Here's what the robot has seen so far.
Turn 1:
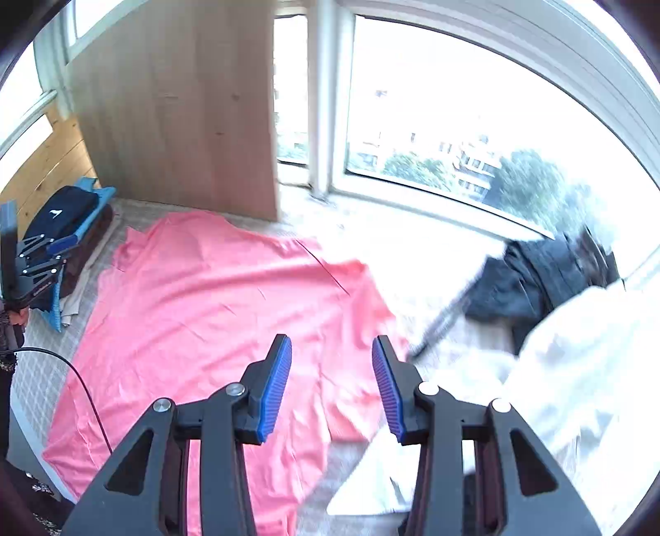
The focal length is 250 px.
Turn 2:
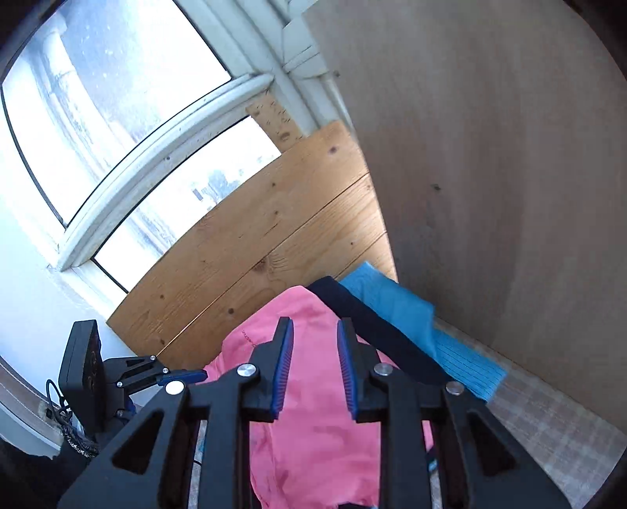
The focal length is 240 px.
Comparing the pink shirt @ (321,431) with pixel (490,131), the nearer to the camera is pixel (490,131).
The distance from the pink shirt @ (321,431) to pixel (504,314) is 19.7cm.
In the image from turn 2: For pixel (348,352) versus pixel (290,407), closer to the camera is pixel (348,352).
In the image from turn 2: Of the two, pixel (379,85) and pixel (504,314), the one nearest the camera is pixel (379,85).
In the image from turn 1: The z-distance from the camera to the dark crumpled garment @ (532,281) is 28.5cm.
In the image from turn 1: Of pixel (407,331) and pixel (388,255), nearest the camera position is pixel (407,331).
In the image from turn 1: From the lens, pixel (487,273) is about 32.2cm away.
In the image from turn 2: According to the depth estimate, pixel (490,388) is 14.7cm from the camera.
